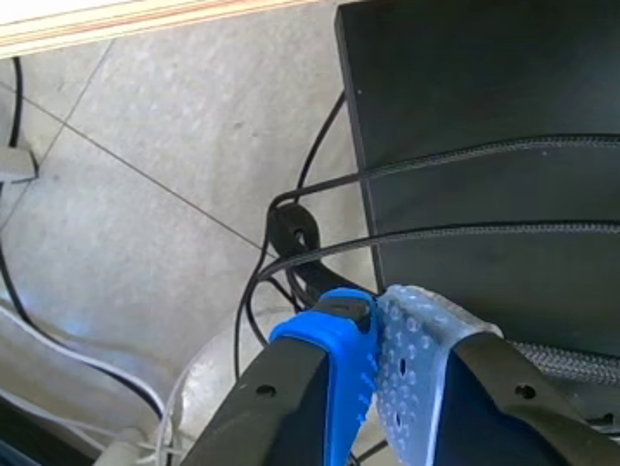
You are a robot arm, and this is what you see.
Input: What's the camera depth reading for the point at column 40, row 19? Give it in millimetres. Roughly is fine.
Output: 96 mm
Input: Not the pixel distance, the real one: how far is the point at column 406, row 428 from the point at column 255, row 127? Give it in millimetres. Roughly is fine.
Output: 732 mm
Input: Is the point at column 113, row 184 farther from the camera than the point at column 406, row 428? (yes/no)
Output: yes
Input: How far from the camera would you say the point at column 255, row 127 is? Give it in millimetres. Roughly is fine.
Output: 822 mm
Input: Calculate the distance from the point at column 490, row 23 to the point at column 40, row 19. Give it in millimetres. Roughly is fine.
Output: 265 mm
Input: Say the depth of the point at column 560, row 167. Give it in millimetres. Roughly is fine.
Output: 327 mm
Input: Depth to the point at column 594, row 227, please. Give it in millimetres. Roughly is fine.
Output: 243 mm
